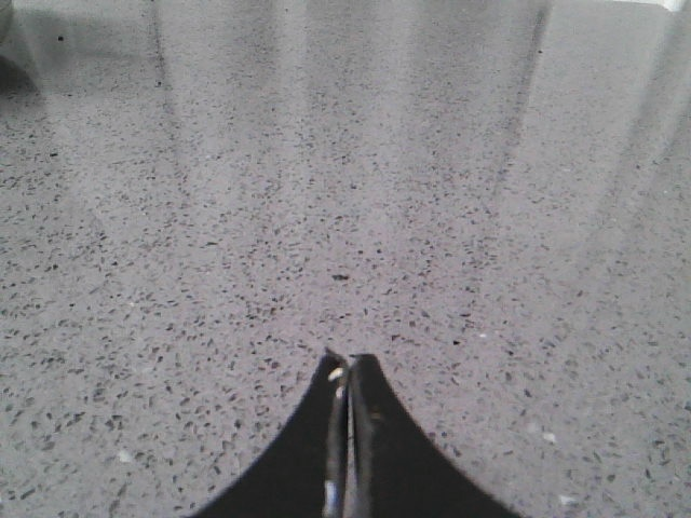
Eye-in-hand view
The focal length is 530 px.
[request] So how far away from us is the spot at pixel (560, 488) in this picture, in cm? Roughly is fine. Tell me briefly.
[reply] The camera is 14 cm from the spot at pixel (560, 488).
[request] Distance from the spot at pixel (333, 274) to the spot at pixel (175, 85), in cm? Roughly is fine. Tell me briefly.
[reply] They're about 21 cm apart.
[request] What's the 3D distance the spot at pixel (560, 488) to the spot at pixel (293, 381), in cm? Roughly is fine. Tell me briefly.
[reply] Around 8 cm, point to point.
